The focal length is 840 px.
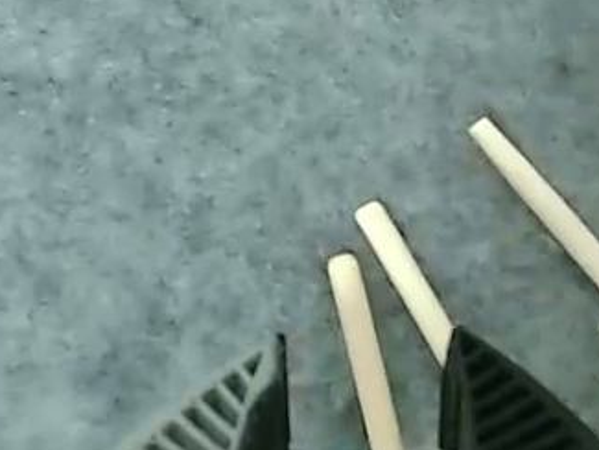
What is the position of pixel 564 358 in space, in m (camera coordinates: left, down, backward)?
(-0.052, 0.026, -0.160)

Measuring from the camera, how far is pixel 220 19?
0.162m

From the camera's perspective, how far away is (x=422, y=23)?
167 mm

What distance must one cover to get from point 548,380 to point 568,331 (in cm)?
1.1

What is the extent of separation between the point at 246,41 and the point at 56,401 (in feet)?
0.244

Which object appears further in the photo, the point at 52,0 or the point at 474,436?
the point at 52,0

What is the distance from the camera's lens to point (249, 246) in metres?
0.157

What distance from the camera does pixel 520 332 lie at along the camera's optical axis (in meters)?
0.160

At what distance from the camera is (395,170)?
0.531 feet

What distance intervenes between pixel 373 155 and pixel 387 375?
42 millimetres

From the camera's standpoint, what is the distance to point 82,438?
0.150 m

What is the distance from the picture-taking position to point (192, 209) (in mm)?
157

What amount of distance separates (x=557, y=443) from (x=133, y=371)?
80 millimetres

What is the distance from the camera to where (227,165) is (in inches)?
6.25

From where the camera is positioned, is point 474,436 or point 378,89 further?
point 378,89

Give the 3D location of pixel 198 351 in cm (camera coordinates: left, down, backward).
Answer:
(1.8, 2.3, -15.3)

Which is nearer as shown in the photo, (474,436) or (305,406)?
(474,436)

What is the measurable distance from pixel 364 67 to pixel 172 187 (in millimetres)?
44

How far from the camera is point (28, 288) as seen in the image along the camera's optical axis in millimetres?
152

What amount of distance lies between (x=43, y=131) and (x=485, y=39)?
87 mm

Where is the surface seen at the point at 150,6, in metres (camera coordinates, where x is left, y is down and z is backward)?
(0.028, -0.041, -0.161)
